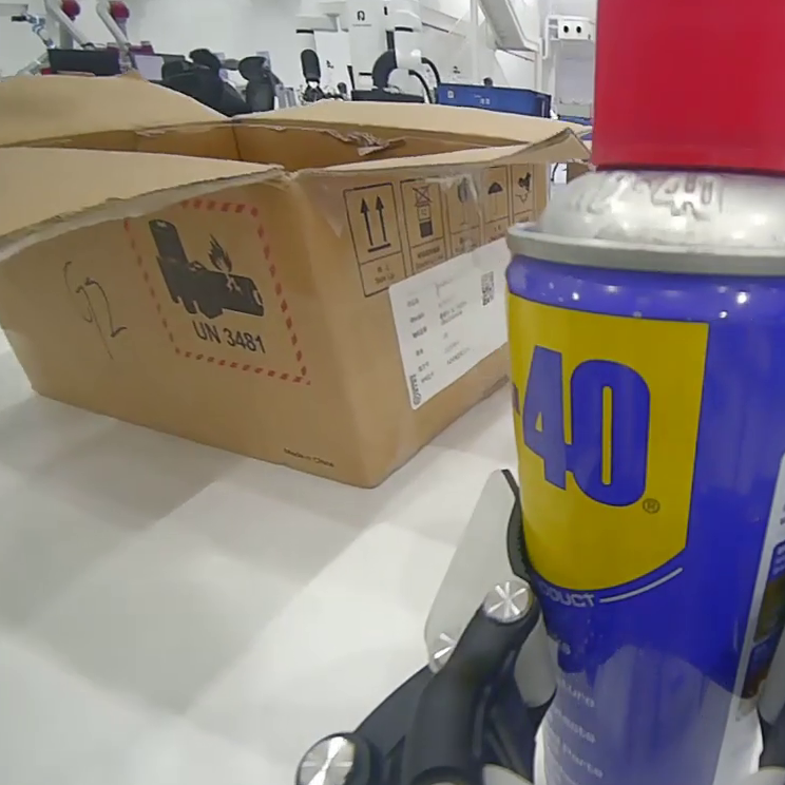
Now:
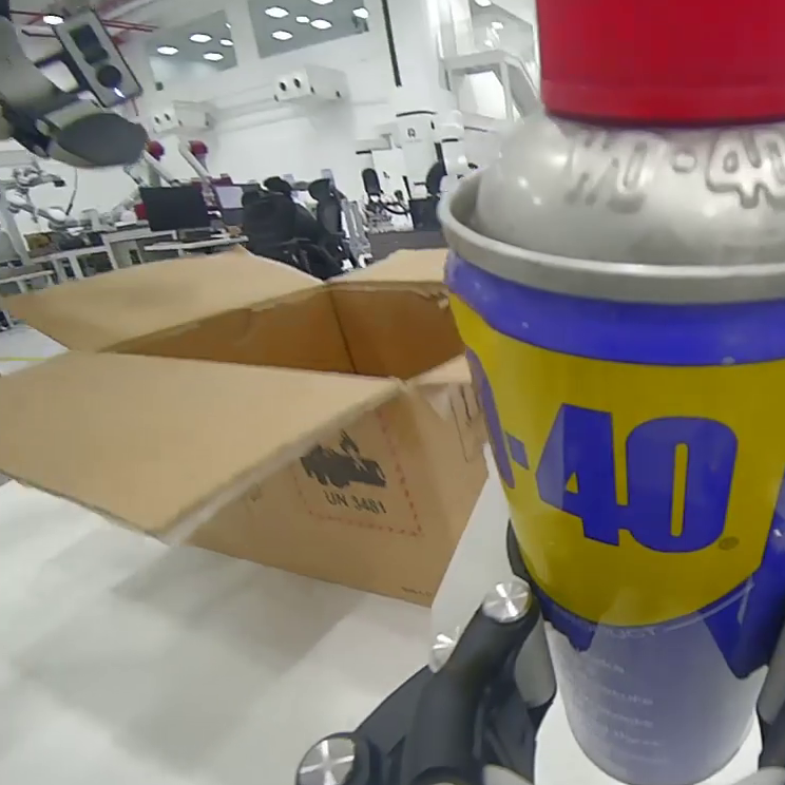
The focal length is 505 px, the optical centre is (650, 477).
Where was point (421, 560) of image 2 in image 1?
[307, 414]
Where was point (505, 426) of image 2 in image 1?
moved
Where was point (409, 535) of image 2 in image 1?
[293, 381]
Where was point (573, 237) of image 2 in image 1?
moved
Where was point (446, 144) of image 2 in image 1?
[399, 32]
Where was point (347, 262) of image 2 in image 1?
hidden
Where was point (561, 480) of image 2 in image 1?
moved
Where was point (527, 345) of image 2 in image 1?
moved
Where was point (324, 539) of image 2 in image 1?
[194, 386]
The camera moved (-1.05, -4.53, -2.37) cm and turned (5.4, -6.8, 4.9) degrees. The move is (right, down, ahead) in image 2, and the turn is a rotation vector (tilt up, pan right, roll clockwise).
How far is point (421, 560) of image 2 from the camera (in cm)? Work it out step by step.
Same point in image 1: (307, 414)
Lens distortion: small
With the camera's turn undone = (307, 414) rotated by (-5.4, 6.8, -4.9) degrees = (388, 489)
Disparity in y = 489 − 560 = -71 px
Pixels from centre = 489 − 477 = 12 px
Depth = (focal length × move down − pixels from centre × move ahead) / disparity = (505 × (-4.53) − 12 × (-2.37)) / (-71) = (-2287.65 − (-28.44)) / (-71) = -2259.21 / (-71) = 31.8 cm
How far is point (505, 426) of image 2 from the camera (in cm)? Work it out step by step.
Same point in image 1: it moved, so can't triangulate
Depth ≈ 7.3 cm
